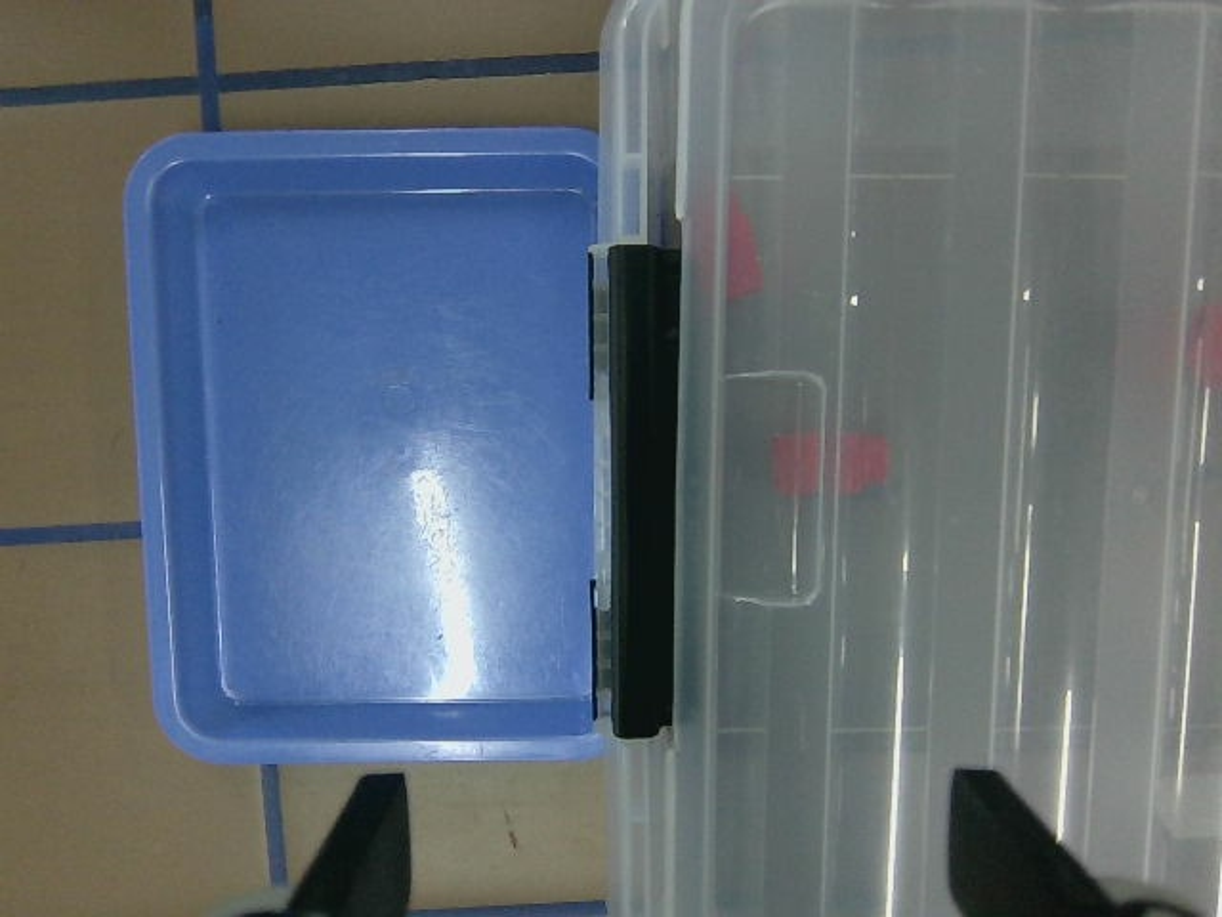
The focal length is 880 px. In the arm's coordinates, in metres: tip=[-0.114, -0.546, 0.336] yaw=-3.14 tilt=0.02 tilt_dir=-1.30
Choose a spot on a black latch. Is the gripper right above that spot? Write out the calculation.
Black latch: at (642, 488)
Going straight down, the gripper lands at: (653, 583)
Error right in the picture ≈ -0.004 m
Error up in the picture ≈ 0.035 m
Picture right, in the arm's axes = (cos(yaw), sin(yaw)) = (cos(-3.14), sin(-3.14)) = (-1.000, -0.002)
Picture up, in the arm's axes = (-sin(yaw), cos(yaw)) = (0.002, -1.000)
Move = error right · picture right + error up · picture up = -0.004 · (-1.000, -0.002) + 0.035 · (0.002, -1.000) = (0.004, -0.035) m
Goal = tip + move = (-0.114, -0.546) + (0.004, -0.035) = (-0.110, -0.581) m
Length of the move = √(0.004² + (-0.035)²) = 0.035 m
Lined up (within 0.02 m)? 0.035 ≥ 0.02, so no
